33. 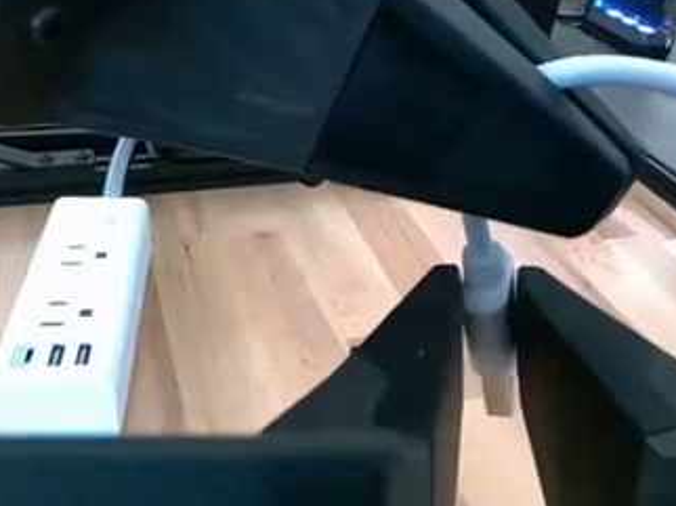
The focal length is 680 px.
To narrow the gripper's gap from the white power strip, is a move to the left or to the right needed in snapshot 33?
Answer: Left.
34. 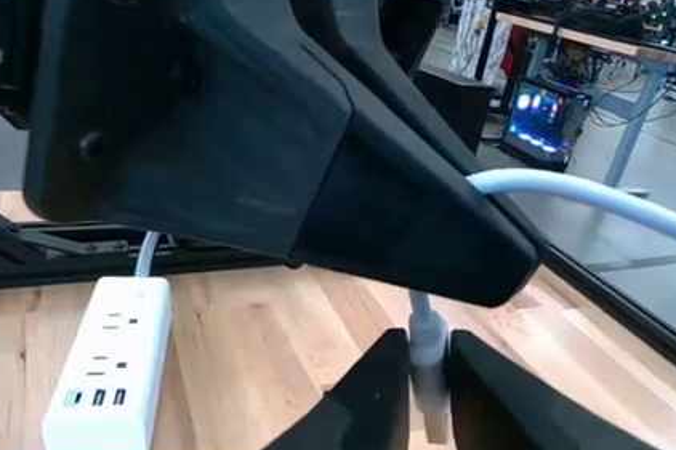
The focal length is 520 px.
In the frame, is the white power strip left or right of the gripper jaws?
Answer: Left.
